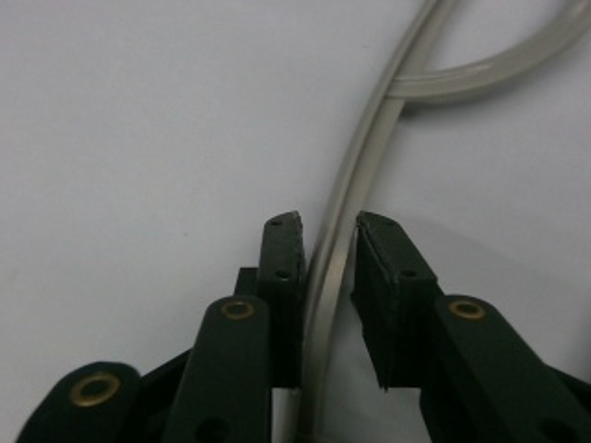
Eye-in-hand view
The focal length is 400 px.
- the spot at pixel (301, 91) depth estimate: 12.8 cm.
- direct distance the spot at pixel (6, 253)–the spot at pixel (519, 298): 14.5 cm.
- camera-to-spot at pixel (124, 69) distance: 13.6 cm.
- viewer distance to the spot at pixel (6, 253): 11.8 cm.
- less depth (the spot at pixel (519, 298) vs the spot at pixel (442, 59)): The spot at pixel (519, 298).
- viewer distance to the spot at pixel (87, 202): 12.1 cm.
